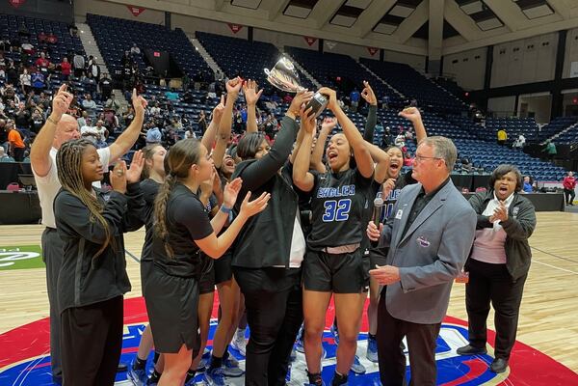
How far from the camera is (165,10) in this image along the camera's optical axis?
1941 cm

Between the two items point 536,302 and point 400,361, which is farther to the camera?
point 536,302

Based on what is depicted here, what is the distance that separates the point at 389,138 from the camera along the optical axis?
15.2 meters

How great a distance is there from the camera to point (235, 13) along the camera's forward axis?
2083cm

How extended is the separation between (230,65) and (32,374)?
17640 mm

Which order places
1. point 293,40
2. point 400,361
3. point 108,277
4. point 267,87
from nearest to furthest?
point 108,277, point 400,361, point 267,87, point 293,40

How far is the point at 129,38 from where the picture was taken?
699 inches

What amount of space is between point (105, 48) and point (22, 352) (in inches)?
618

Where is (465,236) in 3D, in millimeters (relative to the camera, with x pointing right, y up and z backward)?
(868, -215, -2186)

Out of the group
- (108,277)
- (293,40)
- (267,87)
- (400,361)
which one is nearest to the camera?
(108,277)

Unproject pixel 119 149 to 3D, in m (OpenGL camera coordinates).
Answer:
(-1.05, 0.27, -2.77)

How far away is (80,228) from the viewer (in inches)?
77.4

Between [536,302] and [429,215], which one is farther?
[536,302]

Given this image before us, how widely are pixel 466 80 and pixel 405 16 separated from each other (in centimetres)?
563

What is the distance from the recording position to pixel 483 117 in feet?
77.4

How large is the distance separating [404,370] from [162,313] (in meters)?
1.39

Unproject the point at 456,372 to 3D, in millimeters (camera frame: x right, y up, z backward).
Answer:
(1201, -1284, -3197)

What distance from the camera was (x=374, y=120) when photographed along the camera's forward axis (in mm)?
2961

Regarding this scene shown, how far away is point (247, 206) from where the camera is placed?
2072mm

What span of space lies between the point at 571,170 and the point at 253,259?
20711 millimetres

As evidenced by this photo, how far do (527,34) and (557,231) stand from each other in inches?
590

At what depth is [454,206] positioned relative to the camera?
7.27 feet

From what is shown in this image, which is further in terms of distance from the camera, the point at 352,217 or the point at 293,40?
the point at 293,40
